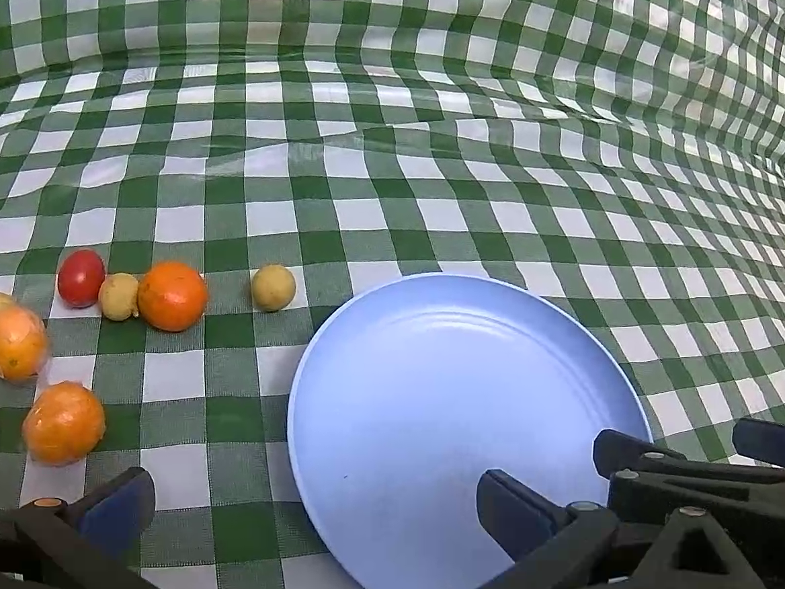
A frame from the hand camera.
**Question:** If the robot picked up the green-and-white checked cloth near <576, 105>, would it need to carry it left or right to reach the blue plate near <431, 381>?
**Answer:** Left

**Question:** Down or up in the picture: which way must the pale yellow fruit near <273, 284> go to end up at the blue plate near <431, 381>?
**Answer:** Down

**Question:** Which way across the photo must the pale yellow fruit near <273, 284> be dragged so that it reaches the green-and-white checked cloth near <576, 105>? Answer right or left.
**Answer:** Right

**Question:** Down or up: in the picture, where is the pale yellow fruit near <273, 284> compared with the green-and-white checked cloth near <576, 105>?
**Answer:** Down

**Question:** Is the width of the pale yellow fruit near <273, 284> over 10 mm? True or false?
**Answer:** True

**Question:** camera-relative depth of the blue plate near <431, 381> versus the green-and-white checked cloth near <576, 105>: farther or closer?
**Answer:** Closer

**Question:** Seen from the camera, does the green-and-white checked cloth near <576, 105> have to move closer or farther to get over to the pale yellow fruit near <273, 284>?
**Answer:** Closer

